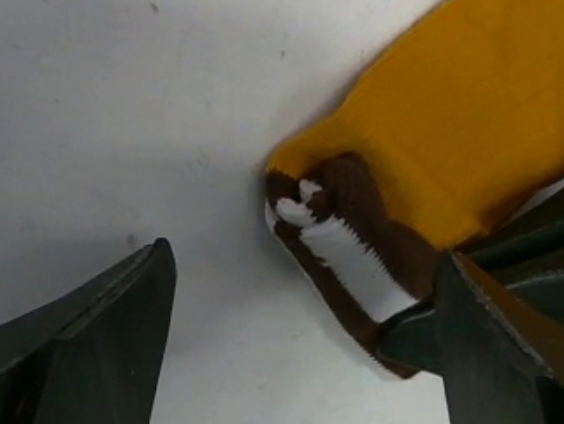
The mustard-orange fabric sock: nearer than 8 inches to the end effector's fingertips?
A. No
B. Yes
B.
